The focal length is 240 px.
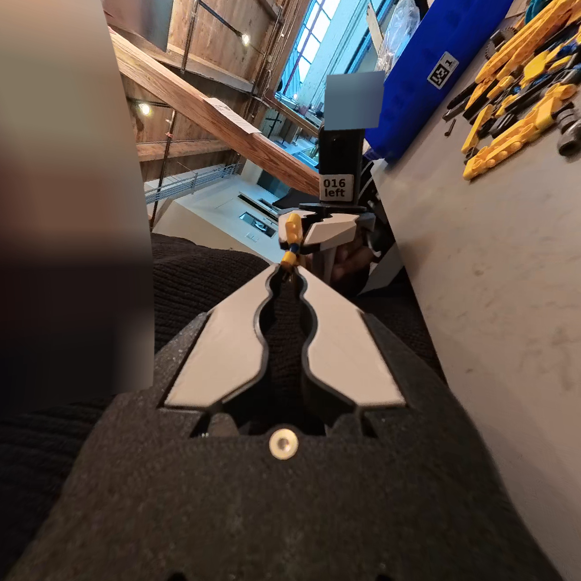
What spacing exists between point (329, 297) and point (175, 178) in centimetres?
533.4

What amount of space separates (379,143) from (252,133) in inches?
66.19

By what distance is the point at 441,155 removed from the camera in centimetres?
28.7

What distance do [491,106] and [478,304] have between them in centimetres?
22.9

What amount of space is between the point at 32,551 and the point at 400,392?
80mm

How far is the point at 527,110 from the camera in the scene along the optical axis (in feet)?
0.60

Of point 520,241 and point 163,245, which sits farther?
point 163,245

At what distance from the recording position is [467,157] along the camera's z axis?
0.691 ft

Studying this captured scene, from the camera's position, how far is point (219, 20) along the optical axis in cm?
365.2

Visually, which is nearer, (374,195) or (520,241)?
(520,241)

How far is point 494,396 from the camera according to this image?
9.6 centimetres

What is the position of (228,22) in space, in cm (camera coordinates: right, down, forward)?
(-97.7, -418.3, 381.0)

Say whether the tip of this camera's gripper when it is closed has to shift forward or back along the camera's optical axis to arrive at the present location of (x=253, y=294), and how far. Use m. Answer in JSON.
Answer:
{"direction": "back", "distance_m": 0.047}

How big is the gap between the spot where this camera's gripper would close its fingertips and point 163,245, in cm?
18.8

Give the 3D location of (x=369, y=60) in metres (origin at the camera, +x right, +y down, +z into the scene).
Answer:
(1.581, -4.615, 4.889)

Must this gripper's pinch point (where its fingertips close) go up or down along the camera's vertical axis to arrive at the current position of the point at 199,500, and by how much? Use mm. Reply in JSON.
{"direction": "down", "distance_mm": 53}

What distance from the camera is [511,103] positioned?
18.9 centimetres

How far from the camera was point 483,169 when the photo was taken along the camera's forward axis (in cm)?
18.6

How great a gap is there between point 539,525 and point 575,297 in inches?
2.99

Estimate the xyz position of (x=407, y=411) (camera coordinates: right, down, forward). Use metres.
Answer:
(0.030, 0.031, 0.063)

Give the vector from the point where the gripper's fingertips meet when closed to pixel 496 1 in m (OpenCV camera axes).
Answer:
(0.302, -0.411, 0.205)

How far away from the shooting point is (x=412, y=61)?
396 millimetres

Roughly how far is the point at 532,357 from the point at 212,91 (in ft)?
18.52

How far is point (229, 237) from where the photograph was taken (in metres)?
4.37

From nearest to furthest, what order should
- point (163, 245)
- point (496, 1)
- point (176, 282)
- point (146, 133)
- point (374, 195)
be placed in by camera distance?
point (176, 282), point (163, 245), point (496, 1), point (374, 195), point (146, 133)

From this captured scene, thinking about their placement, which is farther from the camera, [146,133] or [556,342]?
[146,133]

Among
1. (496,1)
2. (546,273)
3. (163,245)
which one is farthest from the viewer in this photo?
(496,1)
